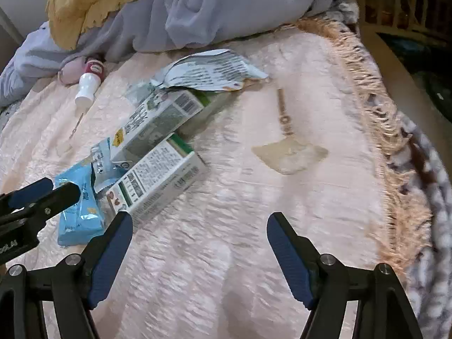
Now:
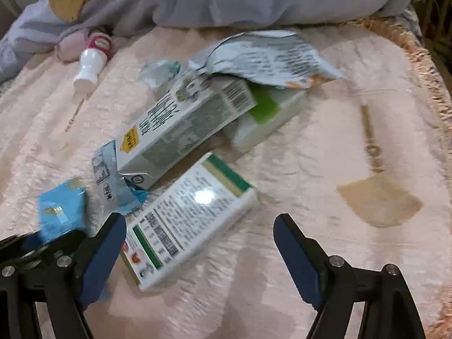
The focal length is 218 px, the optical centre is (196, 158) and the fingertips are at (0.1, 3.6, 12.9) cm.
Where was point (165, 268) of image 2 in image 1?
[134, 205]
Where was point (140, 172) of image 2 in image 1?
[126, 160]
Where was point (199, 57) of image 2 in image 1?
[159, 76]
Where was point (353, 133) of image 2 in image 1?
[269, 110]
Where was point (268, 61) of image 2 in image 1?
[208, 73]
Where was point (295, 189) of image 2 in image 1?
[221, 153]
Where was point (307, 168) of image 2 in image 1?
[230, 138]
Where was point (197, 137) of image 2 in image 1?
[161, 134]
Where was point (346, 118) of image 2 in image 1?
[265, 101]
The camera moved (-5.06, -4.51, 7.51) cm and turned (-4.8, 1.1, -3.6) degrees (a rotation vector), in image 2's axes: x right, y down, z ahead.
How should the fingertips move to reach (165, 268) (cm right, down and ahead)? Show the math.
In image 1: (134, 205)
Lens distortion: too large to triangulate
Depth by eye ≈ 12.6 cm
Right of the camera ≈ -2.0 cm
Down from the camera ≈ 7.0 cm
From the fingertips = (right, down, depth) − fingertips = (-2.0, 7.0, 12.6) − (0.1, 3.6, 12.9) = (-2.1, 3.4, -0.3) cm
Is that point where the fingertips would close? no
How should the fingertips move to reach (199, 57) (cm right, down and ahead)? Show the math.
In image 1: (159, 76)
Lens distortion: too large to triangulate
Depth by eye ≈ 16.0 cm
Right of the camera ≈ 0.3 cm
Down from the camera ≈ -8.1 cm
From the fingertips = (right, down, depth) − fingertips = (0.3, -8.1, 16.0) − (0.1, 3.6, 12.9) = (0.2, -11.7, 3.1) cm
Is that point where the fingertips would close? no
